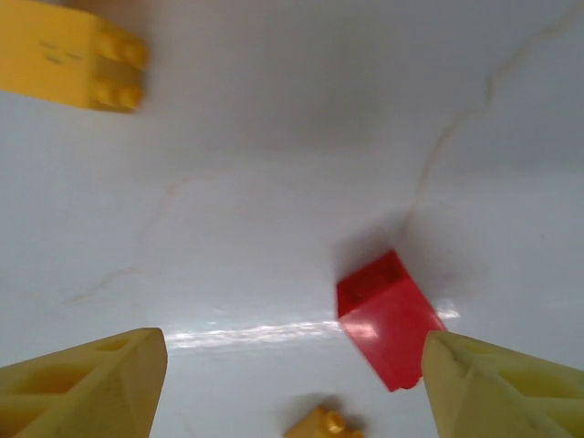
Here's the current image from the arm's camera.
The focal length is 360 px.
Please tell me the depth of the point at (104, 305) as seen from the camera. [inches]
=> 7.1 inches.
Please tell me the depth of the point at (130, 283) as seen from the camera. [inches]
=> 6.9 inches.
Please tell me the depth of the point at (69, 324) as seen from the camera. [inches]
=> 7.2 inches.
Please tell me the depth of the point at (546, 25) as seen from the camera. [inches]
=> 5.2 inches.
Please tell me the depth of the point at (494, 68) as seen from the camera. [inches]
=> 5.4 inches.
Please tell me the depth of the point at (265, 310) as seen from the camera. [inches]
=> 6.7 inches.
